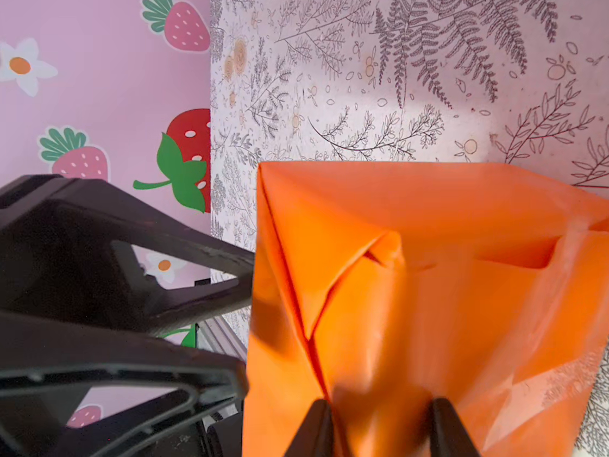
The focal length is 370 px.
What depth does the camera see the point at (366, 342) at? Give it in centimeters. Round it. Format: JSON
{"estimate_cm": 8}

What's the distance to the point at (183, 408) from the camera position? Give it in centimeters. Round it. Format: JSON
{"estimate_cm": 12}

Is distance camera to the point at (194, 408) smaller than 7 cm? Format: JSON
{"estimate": false}

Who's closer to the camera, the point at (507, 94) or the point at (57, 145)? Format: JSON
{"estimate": "point at (507, 94)"}

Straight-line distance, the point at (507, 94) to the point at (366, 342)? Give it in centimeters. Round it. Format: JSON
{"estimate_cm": 16}

